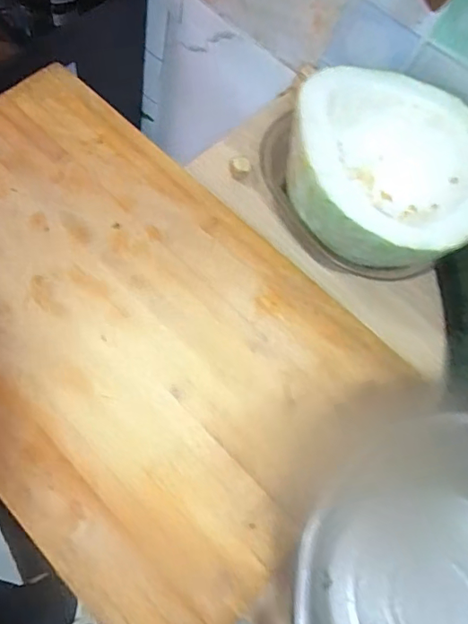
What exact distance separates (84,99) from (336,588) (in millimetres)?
555

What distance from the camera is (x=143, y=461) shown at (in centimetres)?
47.6

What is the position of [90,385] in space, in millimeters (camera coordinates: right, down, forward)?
(-140, 68, 484)

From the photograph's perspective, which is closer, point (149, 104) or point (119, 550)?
point (119, 550)

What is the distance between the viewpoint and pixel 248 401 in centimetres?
51.2

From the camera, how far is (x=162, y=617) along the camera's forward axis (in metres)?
0.447

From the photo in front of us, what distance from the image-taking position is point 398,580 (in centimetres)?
50.6

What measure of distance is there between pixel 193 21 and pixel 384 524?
2.249 ft

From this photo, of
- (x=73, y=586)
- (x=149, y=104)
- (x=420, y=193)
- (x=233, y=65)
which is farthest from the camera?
(x=149, y=104)

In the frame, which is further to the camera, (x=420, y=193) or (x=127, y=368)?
(x=420, y=193)

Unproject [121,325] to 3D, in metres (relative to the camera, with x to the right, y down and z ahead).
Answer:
(-0.116, 0.011, 0.506)

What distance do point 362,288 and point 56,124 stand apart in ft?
1.314

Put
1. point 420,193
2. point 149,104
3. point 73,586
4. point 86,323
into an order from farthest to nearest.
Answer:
point 149,104, point 420,193, point 86,323, point 73,586

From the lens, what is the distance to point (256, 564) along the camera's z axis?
1.550 feet

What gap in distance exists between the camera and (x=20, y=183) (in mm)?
526

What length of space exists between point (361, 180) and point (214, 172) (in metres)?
0.165

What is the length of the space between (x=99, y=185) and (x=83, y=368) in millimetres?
208

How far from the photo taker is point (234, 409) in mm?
506

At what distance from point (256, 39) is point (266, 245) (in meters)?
0.329

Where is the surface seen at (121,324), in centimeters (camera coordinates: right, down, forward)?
(-11.6, 1.0, 50.6)

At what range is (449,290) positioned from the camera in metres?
0.594

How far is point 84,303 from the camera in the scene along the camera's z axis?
19.84 inches

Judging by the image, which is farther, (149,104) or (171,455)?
(149,104)
